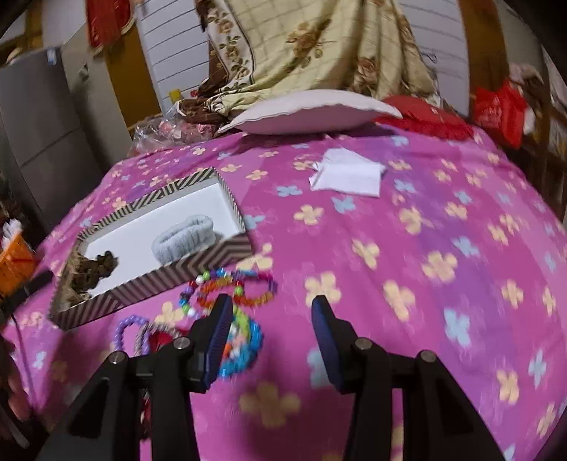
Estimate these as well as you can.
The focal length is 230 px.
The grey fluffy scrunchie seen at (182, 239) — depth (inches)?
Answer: 9.2
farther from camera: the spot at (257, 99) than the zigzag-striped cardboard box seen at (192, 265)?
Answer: yes
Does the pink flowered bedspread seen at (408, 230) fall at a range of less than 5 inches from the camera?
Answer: no
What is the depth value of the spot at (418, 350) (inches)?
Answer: 5.7
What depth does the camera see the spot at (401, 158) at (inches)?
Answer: 16.3
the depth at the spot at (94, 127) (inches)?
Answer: 44.6
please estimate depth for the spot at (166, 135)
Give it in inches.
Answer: 33.7
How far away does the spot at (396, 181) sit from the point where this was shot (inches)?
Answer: 13.7
